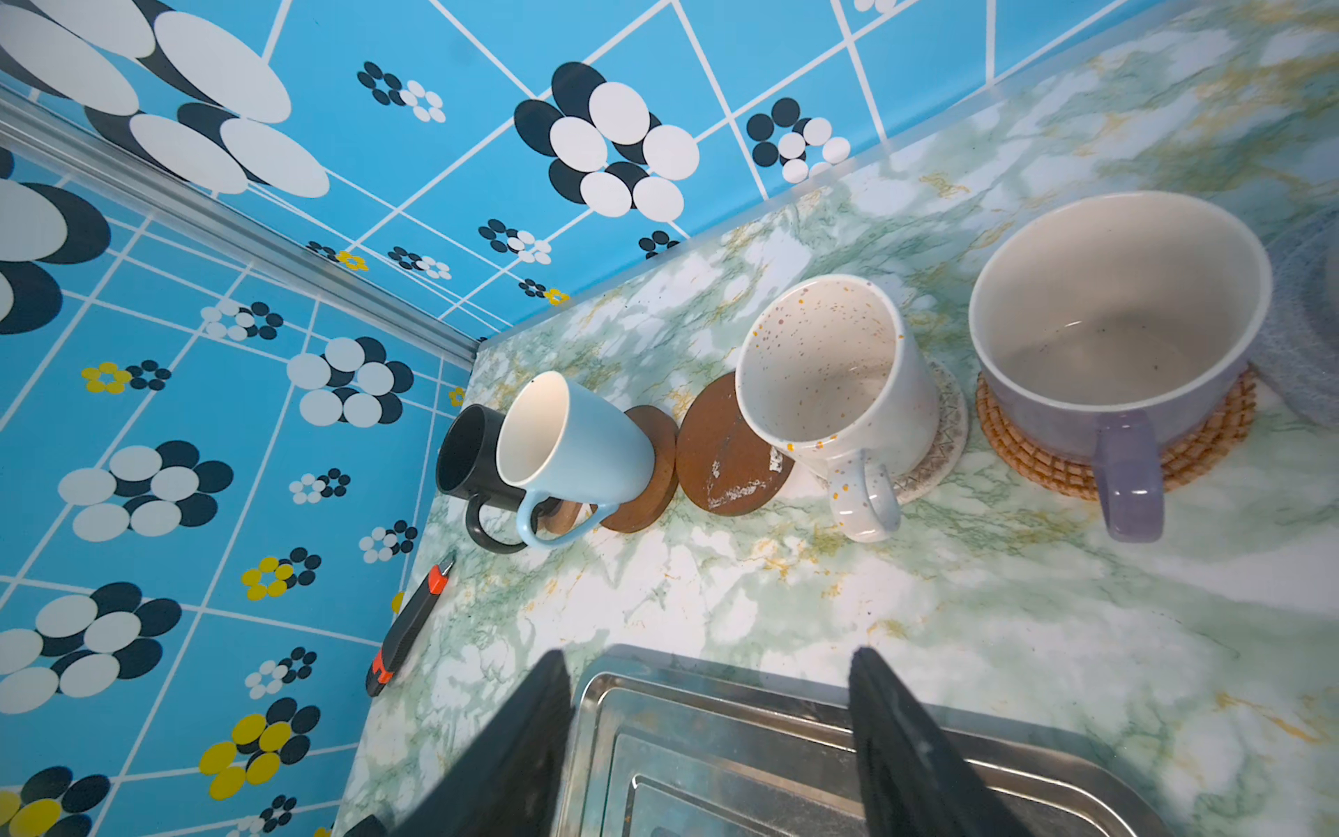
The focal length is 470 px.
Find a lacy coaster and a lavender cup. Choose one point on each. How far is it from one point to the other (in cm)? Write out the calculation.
Lacy coaster: at (942, 441), depth: about 27.2 cm
Lavender cup: at (1116, 340), depth: about 23.5 cm
Offset in the image plane: about 8.5 cm
Depth offset = 27.2 - 23.5 = 3.7 cm
Straight-line distance = sqrt(offset in the image plane^2 + depth offset^2) = sqrt(8.5^2 + 3.7^2) = 9.3 cm
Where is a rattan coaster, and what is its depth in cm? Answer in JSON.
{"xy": [1194, 448], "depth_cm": 20.9}
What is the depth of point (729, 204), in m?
0.500
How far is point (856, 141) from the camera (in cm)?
42.6
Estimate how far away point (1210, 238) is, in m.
0.168
